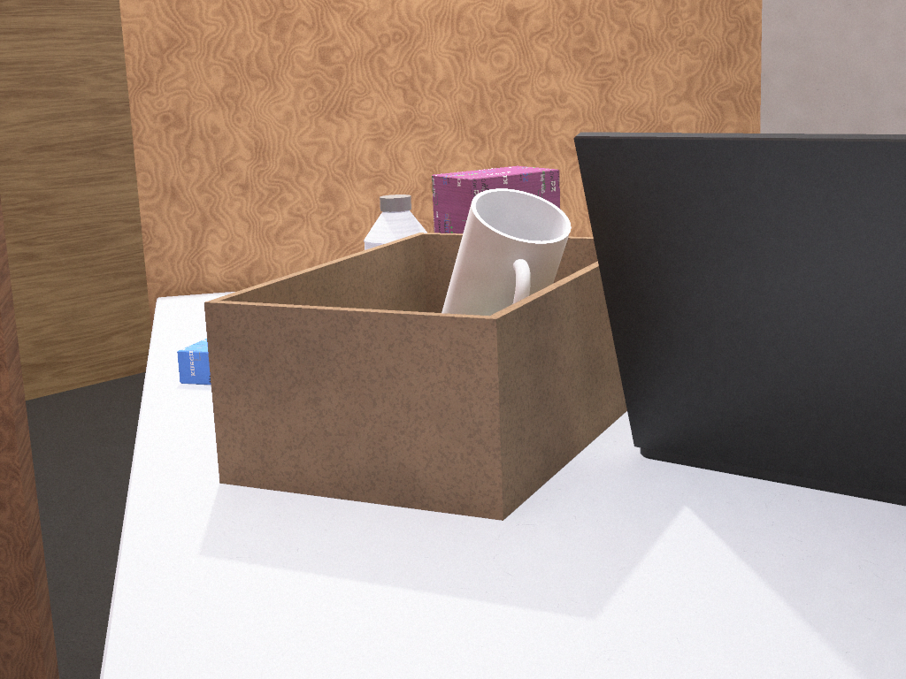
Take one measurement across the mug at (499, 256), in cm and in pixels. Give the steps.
Physical span ≈ 7.1 cm
Opposite edges: (460, 246), (557, 272)
Span in the image = √((557 − 460)² + (272 − 246)²) = 100 px
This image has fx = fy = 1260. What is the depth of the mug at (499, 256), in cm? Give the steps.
Depth = focal length × physical span ÷ span in the image = 1260 × 7.1 ÷ 100 = 89.5 cm
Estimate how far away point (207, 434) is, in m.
0.92
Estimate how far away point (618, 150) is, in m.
0.72
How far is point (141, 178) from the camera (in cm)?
144.7
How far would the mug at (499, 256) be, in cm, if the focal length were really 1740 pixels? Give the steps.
Depth = focal length × physical span ÷ span in the image = 1740 × 7.1 ÷ 100 = 123.5 cm
